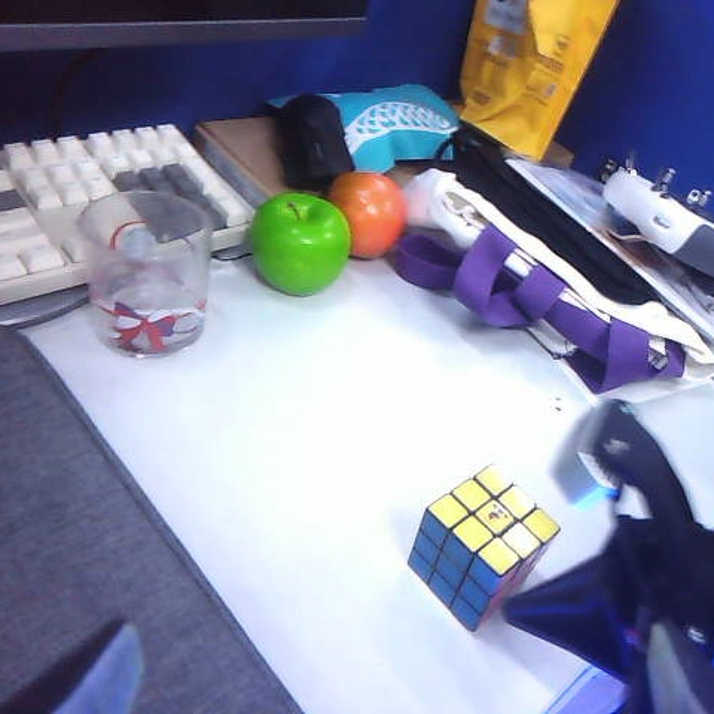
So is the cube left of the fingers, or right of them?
right
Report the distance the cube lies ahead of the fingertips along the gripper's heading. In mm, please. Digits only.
203
